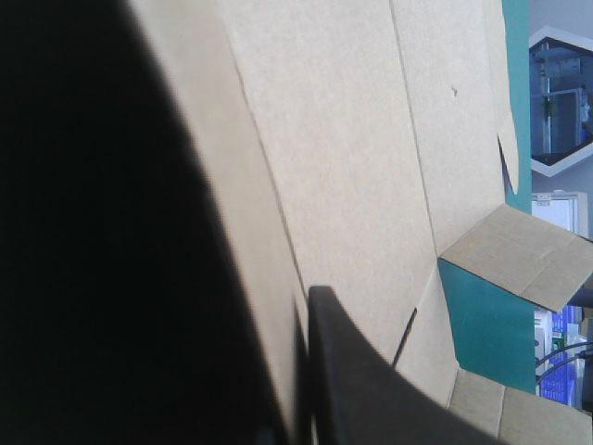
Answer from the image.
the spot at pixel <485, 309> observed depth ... 18.6 in.
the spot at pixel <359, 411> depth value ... 2.6 in.
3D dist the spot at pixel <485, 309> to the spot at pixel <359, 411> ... 17.9 in.
